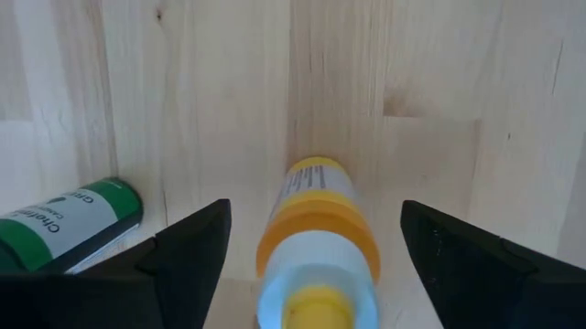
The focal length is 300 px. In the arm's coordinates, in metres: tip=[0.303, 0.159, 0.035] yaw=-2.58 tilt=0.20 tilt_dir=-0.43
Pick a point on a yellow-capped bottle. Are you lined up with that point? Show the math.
Yellow-capped bottle: at (315, 232)
Where the gripper would land: (320, 213)
Error right in the picture ≈ -0.001 m
Error up in the picture ≈ 0.009 m, after correcting for the viewing angle (in raw pixels, the point is below the landing spot)
Picture right, in the arm's axes = (cos(yaw), sin(yaw)) = (cos(-2.58), sin(-2.58)) = (-0.846, -0.533)
Picture up, in the arm's axes = (-sin(yaw), cos(yaw)) = (0.533, -0.846)
Move = error right × picture right + error up × picture up = -0.001 × (-0.846, -0.533) + 0.009 × (0.533, -0.846) = (0.006, -0.007) m
New position = tip + move = (0.303, 0.159) + (0.006, -0.007) = (0.309, 0.152) m
Distance to move = √(0.006² + (-0.007)²) = 0.009 m
Lined up (within 0.02 m)? 0.009 < 0.02, so yes
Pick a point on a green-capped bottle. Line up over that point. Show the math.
Green-capped bottle: at (68, 224)
Where the gripper would land: (320, 213)
Error right in the picture ≈ -0.103 m
Error up in the picture ≈ -0.010 m
Picture right, in the arm's axes = (cos(yaw), sin(yaw)) = (cos(-2.58), sin(-2.58)) = (-0.846, -0.533)
Picture up, in the arm's axes = (-sin(yaw), cos(yaw)) = (0.533, -0.846)
Move = error right × picture right + error up × picture up = -0.103 × (-0.846, -0.533) + (-0.010) × (0.533, -0.846) = (0.082, 0.063) m
New position = tip + move = (0.303, 0.159) + (0.082, 0.063) = (0.385, 0.222) m
Distance to move = √(0.082² + 0.063²) = 0.103 m
Lined up before moving (within 0.02 m)? 0.103 ≥ 0.02, so no
